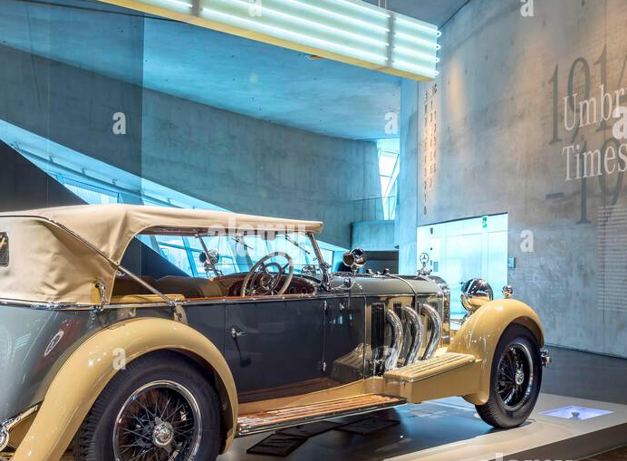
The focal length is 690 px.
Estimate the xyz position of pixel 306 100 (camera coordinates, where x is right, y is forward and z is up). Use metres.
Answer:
(-0.25, 21.39, 3.88)

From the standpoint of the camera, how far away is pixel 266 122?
956 inches

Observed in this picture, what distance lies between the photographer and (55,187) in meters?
11.7

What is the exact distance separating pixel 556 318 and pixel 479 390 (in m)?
6.79

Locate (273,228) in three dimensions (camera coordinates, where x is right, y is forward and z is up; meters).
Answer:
(-0.24, 4.06, 0.01)

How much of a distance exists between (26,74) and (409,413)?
917 cm

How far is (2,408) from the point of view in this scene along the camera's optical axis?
116 inches

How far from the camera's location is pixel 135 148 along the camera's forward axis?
1268 centimetres

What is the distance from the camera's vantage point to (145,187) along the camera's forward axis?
20.1 meters

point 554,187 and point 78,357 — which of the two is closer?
point 78,357

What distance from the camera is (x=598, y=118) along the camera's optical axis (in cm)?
1042

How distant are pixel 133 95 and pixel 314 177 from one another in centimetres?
1379

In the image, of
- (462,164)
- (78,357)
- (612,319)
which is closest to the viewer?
(78,357)

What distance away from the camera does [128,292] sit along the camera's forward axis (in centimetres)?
398

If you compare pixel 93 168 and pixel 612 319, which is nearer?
pixel 612 319

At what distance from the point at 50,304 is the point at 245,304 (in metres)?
1.15

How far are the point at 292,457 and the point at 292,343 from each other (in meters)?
0.72

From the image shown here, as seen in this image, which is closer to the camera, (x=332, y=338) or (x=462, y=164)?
(x=332, y=338)

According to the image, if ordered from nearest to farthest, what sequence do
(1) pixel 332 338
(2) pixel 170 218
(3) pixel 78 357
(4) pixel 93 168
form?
(3) pixel 78 357, (2) pixel 170 218, (1) pixel 332 338, (4) pixel 93 168

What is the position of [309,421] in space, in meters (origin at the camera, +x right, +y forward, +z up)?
(-0.02, 3.77, -1.06)

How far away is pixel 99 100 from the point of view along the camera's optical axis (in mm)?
12224

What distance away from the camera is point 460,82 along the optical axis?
1470cm

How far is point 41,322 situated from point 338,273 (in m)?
2.48
